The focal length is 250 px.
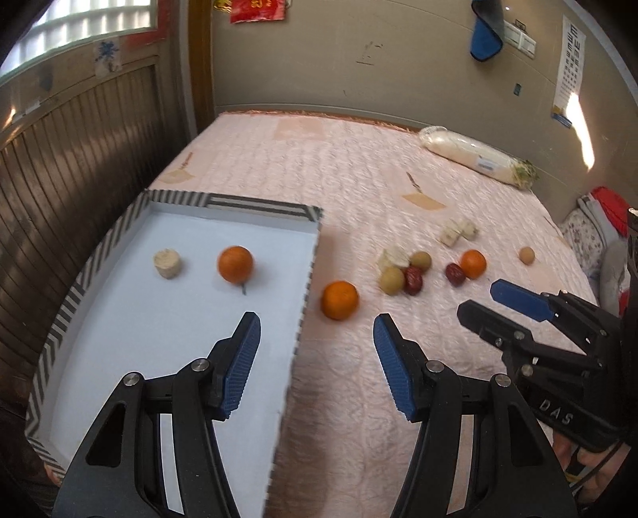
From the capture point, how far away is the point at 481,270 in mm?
234

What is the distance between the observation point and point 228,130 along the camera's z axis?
1.500 ft

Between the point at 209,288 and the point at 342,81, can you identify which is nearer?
the point at 209,288

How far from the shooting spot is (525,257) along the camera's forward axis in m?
0.269

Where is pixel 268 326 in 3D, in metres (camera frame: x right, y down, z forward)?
(-0.038, 0.054, 0.194)

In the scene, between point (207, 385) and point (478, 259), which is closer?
point (207, 385)

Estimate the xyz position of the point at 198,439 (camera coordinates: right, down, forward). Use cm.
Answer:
(-3.0, 4.6, 4.5)

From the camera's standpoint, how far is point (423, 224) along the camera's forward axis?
303mm

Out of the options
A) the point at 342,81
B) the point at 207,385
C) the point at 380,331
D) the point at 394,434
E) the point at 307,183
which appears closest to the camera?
the point at 207,385

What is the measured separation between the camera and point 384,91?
0.602 metres

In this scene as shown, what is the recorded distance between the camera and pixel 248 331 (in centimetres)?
10.1

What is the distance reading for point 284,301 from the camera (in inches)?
8.26

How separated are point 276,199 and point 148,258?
0.172 m

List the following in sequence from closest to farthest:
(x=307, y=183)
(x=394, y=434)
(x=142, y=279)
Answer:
(x=394, y=434) → (x=142, y=279) → (x=307, y=183)

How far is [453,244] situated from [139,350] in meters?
0.355

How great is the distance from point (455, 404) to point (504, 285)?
138 millimetres

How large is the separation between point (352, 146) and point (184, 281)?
1.249ft

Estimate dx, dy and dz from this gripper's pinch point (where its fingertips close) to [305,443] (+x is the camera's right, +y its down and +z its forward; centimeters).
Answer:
(-0.7, 9.4, 0.8)

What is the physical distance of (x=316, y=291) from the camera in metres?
0.222

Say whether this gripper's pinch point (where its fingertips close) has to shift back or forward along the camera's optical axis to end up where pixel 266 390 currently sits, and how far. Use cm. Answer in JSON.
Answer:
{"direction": "forward", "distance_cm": 3.0}

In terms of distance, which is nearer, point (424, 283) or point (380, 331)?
point (380, 331)

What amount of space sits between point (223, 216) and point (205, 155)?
0.198 meters

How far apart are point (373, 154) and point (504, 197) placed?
1.011 feet

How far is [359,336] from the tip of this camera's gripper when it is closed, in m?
0.080

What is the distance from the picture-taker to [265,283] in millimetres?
220

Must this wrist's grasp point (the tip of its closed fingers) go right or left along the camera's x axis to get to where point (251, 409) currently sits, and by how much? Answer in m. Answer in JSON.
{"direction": "left", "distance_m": 0.046}

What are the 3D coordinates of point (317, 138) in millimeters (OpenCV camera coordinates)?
(5, -240, 443)
